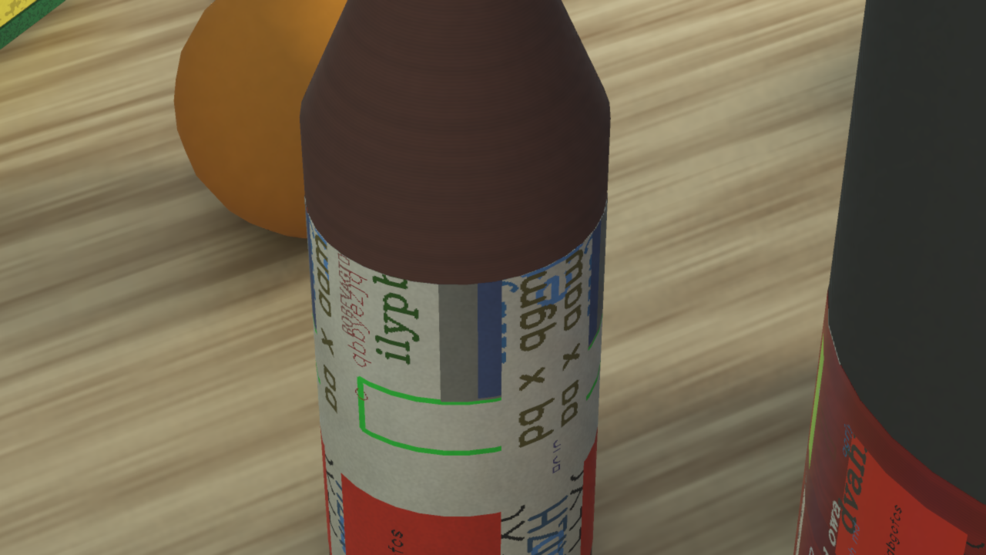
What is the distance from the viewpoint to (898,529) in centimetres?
28.4

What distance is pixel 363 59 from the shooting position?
36.6 centimetres

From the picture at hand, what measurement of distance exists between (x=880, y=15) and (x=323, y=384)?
185 mm

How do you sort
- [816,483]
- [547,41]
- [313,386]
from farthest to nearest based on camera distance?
[313,386]
[547,41]
[816,483]

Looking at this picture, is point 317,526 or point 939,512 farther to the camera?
point 317,526

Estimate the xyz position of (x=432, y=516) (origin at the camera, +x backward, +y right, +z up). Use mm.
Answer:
(-415, -12, -46)

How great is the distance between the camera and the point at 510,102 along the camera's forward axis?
36.4cm

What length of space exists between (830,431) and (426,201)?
0.097 meters

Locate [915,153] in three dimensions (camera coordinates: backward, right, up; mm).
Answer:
(-254, 50, 15)

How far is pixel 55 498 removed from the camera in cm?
48.6

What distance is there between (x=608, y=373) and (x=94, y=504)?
0.412 ft

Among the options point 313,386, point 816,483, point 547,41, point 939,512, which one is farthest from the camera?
point 313,386

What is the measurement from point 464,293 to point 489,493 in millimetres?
51

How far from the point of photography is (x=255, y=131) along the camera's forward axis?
0.517 m

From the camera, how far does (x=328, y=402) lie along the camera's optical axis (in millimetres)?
416

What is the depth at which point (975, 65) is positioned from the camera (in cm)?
23.8

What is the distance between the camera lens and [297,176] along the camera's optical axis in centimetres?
52.0

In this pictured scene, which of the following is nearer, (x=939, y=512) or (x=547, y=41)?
(x=939, y=512)

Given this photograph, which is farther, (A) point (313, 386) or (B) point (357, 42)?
(A) point (313, 386)

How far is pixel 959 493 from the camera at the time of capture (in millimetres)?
271

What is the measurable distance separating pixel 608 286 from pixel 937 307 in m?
0.286

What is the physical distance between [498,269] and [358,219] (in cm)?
2.6

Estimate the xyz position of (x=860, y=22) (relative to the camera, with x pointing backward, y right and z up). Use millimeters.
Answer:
(-639, 109, 76)
